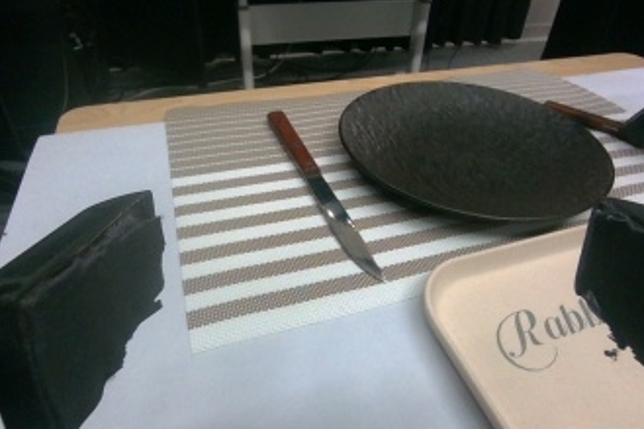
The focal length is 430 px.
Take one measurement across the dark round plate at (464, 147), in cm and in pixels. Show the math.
Physical size ≈ 20.0 cm
Edges: (342, 122), (611, 182)
Size in the image = √((611 - 342)² + (182 - 122)²) = 276 px
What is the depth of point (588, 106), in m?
0.445
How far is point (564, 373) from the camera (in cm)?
20.0
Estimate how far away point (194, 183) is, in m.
0.312
